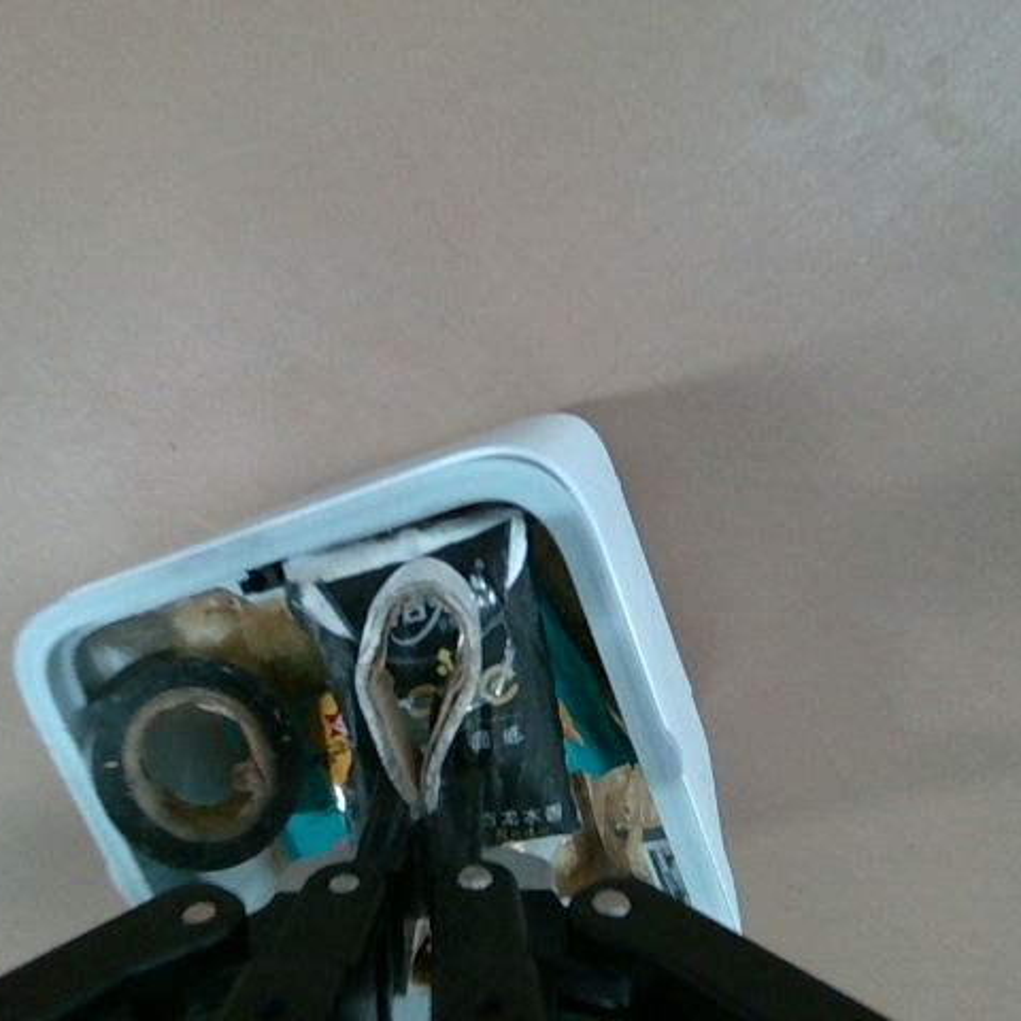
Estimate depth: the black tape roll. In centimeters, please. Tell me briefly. The z-distance from the camera to the black tape roll is 20.2 centimeters.
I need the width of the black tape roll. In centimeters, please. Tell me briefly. The width of the black tape roll is 5.3 centimeters.
